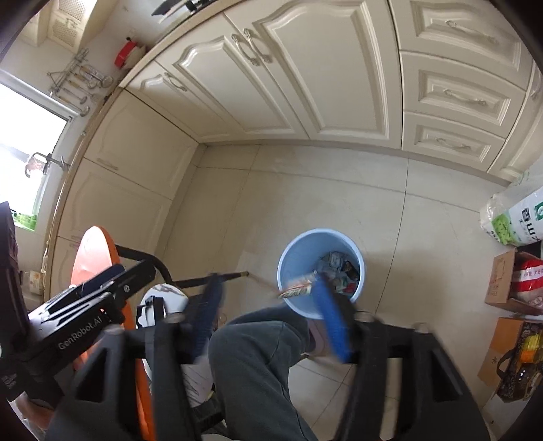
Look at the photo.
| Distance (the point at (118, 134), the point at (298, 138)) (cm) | 91.0 |
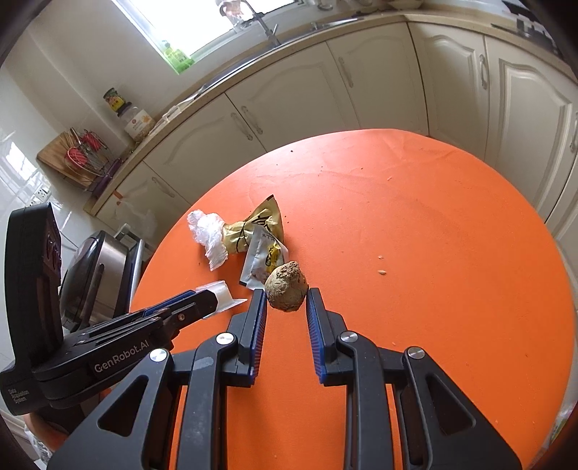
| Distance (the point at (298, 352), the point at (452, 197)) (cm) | 18.2 |
